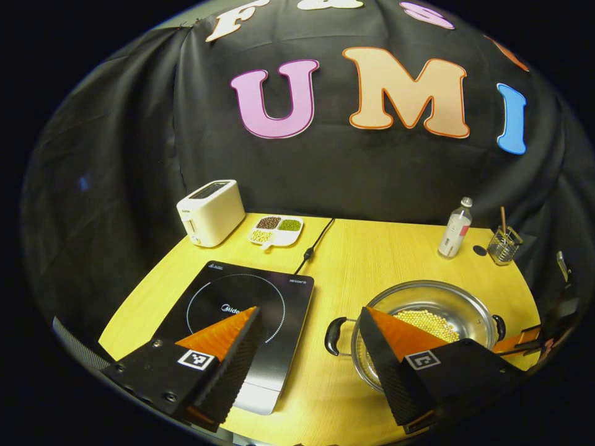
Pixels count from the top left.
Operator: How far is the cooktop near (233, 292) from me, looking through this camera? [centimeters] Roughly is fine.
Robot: 34cm
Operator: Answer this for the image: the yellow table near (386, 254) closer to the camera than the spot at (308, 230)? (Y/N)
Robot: Y
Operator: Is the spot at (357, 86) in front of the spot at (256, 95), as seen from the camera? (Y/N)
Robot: Y
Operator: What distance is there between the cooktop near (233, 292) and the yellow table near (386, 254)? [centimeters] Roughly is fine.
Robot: 37cm
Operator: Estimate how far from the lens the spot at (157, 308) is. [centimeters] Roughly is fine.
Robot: 35cm
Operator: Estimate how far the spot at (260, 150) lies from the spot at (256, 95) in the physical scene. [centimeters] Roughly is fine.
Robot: 21cm
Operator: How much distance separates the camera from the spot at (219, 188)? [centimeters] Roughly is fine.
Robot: 57cm
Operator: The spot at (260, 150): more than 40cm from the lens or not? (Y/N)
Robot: Y
